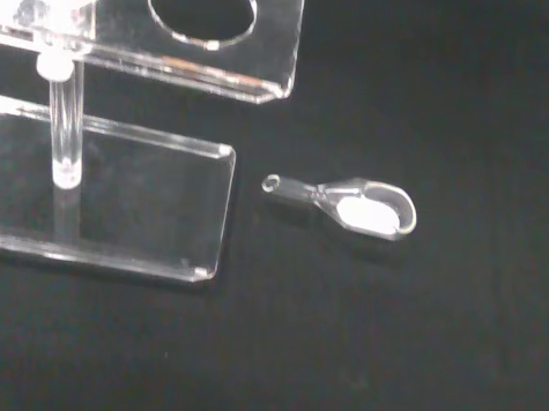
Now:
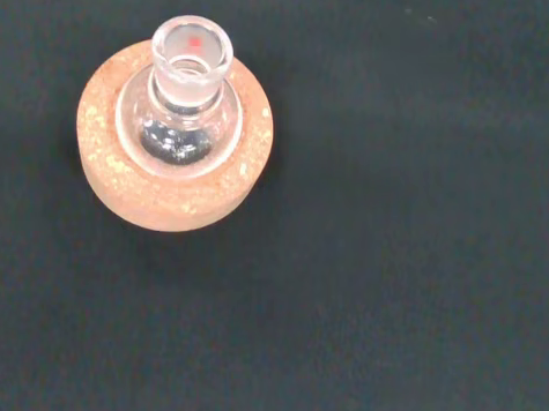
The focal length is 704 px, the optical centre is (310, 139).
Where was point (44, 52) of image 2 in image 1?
out of view
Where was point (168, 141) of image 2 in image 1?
out of view
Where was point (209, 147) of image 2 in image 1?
out of view
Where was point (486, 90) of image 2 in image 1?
out of view
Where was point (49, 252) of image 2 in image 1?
out of view
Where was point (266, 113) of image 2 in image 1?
out of view
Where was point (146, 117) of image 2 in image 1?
out of view
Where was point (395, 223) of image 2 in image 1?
out of view
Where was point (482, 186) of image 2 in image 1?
out of view
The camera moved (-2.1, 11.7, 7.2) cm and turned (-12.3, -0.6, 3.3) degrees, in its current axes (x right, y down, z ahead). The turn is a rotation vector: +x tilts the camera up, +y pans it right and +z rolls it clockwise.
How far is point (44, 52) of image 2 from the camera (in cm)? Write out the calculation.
Match in image 1: out of view, so can't triangulate
Estimated depth ≈ 31.4 cm
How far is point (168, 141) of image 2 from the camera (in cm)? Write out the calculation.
Match in image 1: out of view, so can't triangulate
Estimated depth ≈ 27.3 cm
